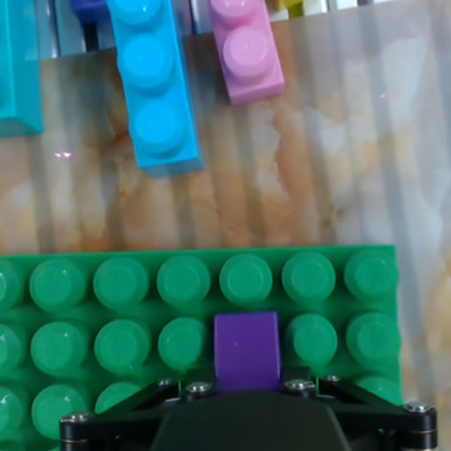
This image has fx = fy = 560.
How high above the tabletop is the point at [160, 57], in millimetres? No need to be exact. 57mm
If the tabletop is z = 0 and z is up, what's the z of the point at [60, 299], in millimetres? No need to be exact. 99mm
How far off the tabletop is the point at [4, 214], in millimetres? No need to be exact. 0mm
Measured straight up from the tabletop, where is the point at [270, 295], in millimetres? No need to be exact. 94mm
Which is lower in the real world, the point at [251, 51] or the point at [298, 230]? the point at [298, 230]
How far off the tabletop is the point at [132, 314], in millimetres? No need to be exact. 90mm
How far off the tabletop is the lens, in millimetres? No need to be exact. 323mm
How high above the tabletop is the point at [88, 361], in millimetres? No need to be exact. 90mm
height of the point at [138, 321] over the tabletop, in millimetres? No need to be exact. 94mm
